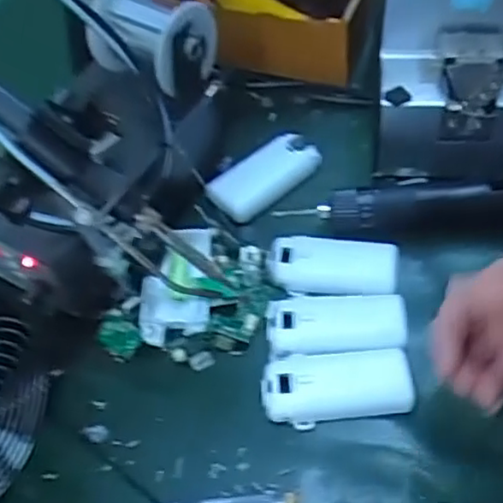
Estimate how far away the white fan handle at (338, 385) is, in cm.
42.4
